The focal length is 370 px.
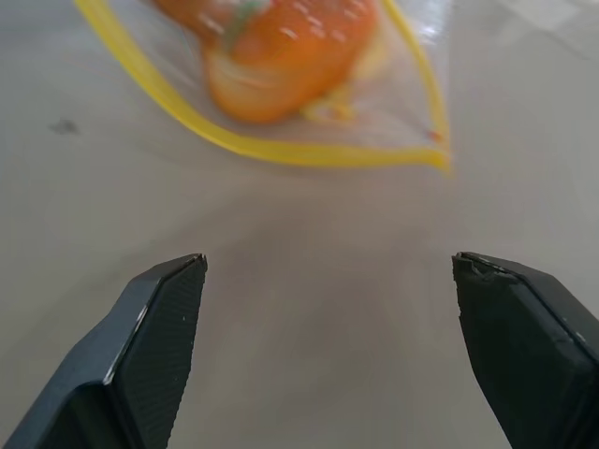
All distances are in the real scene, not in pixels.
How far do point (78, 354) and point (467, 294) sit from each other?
0.083 metres

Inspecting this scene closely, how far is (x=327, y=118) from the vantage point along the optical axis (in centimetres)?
15.9

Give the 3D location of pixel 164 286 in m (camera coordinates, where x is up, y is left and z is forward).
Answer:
(-0.012, 0.026, 0.074)

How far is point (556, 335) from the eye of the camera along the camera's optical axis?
0.062 m

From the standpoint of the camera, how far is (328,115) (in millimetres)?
160

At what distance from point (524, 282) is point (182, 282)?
0.071m

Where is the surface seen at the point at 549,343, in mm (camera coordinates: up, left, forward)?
(-20, -44, 62)

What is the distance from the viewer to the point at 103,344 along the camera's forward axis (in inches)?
2.38

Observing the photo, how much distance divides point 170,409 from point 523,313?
0.070m

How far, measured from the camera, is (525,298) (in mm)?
69

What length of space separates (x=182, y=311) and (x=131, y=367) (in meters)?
0.022

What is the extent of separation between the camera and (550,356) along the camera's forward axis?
0.203 ft

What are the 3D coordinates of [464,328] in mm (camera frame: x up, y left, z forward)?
(-25, -42, 91)

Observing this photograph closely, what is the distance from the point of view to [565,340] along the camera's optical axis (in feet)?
0.199

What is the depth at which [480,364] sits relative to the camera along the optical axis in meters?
0.083

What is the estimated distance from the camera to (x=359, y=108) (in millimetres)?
162

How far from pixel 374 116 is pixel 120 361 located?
139mm
